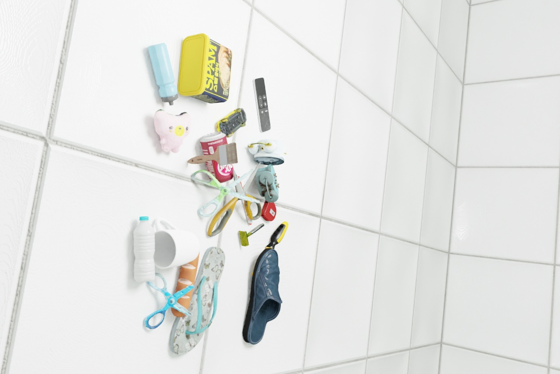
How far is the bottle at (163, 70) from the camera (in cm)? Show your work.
Edge pixels: (156, 44), (171, 105)
Physical size ≈ 13.4 cm
Size in pixels = √((171 − 156)² + (105 − 44)²) = 63 px
Focal length ≈ 480 px
Distance from the camera = focal length × physical size ÷ size in pixels = 480 × 13.4 ÷ 63 = 102.1 cm
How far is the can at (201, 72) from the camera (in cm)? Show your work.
Edge pixels: (204, 34), (204, 101)
Physical size ≈ 15.6 cm
Size in pixels = 101 − 34 = 67 px
Distance from the camera = focal length × physical size ÷ size in pixels = 480 × 15.6 ÷ 67 = 111.8 cm
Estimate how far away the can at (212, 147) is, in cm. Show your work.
Edge pixels: (212, 133), (223, 182)
Physical size ≈ 12.1 cm
Size in pixels = √((223 − 212)² + (182 − 133)²) = 50 px
Distance from the camera = focal length × physical size ÷ size in pixels = 480 × 12.1 ÷ 50 = 116.2 cm
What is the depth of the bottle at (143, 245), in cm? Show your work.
Edge pixels: (143, 216), (144, 282)
Physical size ≈ 13.7 cm
Size in pixels = √((144 − 143)² + (282 − 216)²) = 66 px
Distance from the camera = focal length × physical size ÷ size in pixels = 480 × 13.7 ÷ 66 = 99.6 cm
